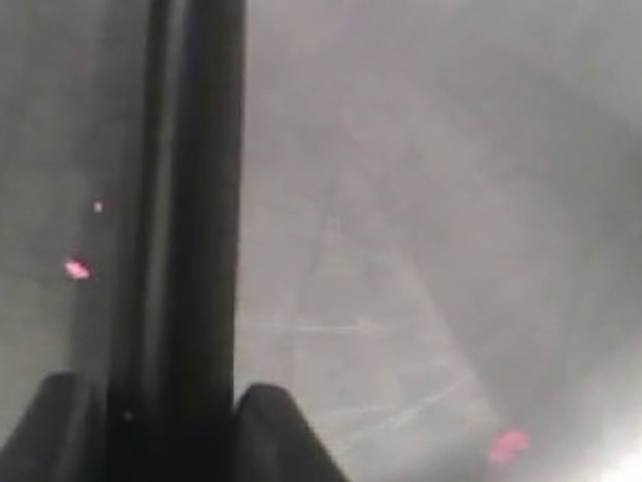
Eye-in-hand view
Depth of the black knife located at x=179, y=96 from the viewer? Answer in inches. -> 4.7 inches
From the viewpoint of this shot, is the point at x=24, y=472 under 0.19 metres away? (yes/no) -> yes
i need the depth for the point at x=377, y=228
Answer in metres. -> 0.151 metres
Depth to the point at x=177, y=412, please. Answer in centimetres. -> 11.4 centimetres
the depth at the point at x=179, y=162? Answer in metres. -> 0.118 metres
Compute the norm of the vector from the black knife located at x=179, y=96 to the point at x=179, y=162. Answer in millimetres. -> 8 millimetres
